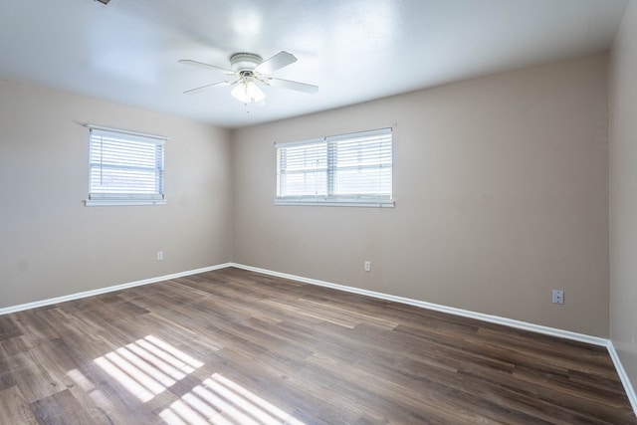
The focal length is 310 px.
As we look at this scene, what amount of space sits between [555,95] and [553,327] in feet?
6.71

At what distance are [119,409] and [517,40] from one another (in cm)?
363

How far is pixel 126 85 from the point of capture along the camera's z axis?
11.0ft

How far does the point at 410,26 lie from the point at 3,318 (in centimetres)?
456

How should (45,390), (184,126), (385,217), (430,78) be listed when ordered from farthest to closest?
(184,126)
(385,217)
(430,78)
(45,390)

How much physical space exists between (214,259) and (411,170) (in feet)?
11.8

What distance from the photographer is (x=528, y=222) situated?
2.87 meters

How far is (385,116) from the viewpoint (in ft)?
12.3

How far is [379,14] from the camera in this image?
6.78 ft

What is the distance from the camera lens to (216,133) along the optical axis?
5266 millimetres

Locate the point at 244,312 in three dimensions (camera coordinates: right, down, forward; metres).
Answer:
(-0.79, 1.06, 3.32)

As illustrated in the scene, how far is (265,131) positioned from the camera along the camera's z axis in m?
5.04

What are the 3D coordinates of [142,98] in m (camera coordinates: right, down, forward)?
(-2.14, -1.40, 3.80)

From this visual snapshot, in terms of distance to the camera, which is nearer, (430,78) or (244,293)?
(430,78)

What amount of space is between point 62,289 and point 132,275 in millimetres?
783

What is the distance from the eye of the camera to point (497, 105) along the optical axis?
118 inches

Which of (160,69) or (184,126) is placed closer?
(160,69)

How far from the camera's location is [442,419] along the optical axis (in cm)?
169

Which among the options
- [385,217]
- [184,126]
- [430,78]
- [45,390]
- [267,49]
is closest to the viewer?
[45,390]

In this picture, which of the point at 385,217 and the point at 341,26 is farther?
the point at 385,217

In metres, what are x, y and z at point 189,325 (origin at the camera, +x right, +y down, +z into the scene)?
(-1.22, 1.07, 2.95)

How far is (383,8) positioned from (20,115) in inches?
151

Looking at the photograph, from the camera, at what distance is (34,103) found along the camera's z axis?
11.2 feet
